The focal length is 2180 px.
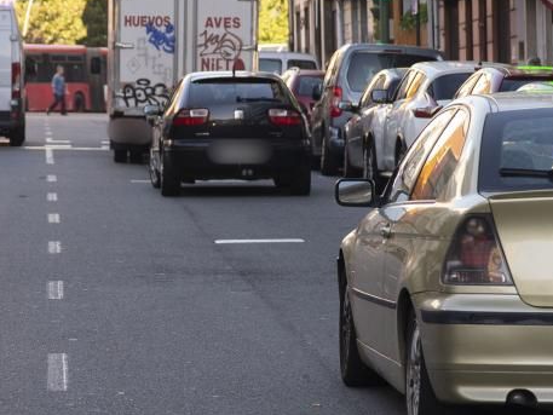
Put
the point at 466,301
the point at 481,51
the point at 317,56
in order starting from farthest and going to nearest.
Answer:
the point at 317,56
the point at 481,51
the point at 466,301

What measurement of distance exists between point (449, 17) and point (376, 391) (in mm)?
45045

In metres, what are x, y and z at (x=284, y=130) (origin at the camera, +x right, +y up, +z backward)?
(0.10, 0.89, -25.22)

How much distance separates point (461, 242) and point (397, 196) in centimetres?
147

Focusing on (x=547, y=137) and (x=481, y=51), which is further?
(x=481, y=51)

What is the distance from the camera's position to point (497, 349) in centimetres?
760

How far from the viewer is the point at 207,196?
2556cm

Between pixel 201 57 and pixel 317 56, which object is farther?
pixel 317 56

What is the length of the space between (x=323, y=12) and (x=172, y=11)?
134 ft

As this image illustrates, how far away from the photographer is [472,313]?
25.0 feet

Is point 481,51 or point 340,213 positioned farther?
point 481,51

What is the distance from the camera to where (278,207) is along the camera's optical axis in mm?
23502

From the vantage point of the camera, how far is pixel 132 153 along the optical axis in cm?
3470

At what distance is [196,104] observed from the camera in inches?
985

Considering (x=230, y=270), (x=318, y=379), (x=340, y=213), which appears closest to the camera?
(x=318, y=379)

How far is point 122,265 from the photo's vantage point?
1652cm

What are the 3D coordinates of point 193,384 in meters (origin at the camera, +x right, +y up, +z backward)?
(-0.39, -0.83, -10.18)

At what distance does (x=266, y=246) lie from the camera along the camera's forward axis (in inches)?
724

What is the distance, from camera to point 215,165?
2505 cm

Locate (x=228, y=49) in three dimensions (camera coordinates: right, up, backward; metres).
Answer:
(-0.81, 2.65, -36.60)

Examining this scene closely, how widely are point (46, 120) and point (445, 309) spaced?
59.9 metres

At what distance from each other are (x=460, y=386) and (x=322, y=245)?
1084 cm

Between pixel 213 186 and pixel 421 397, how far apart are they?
1976cm
